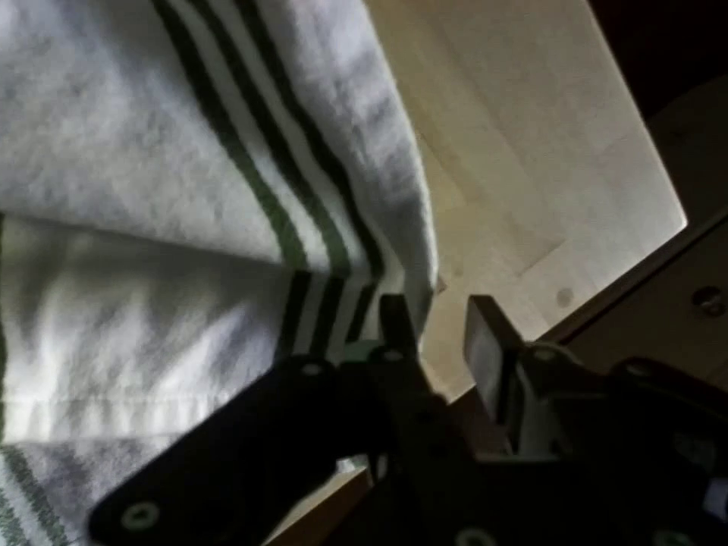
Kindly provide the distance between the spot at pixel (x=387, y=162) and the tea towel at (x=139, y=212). 0.069 metres
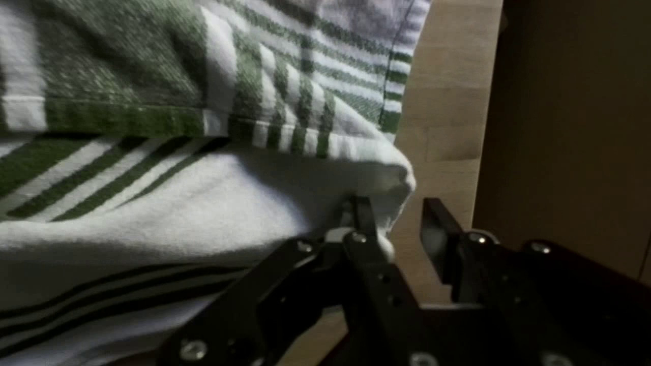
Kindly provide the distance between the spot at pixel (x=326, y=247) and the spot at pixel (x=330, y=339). 0.171 metres
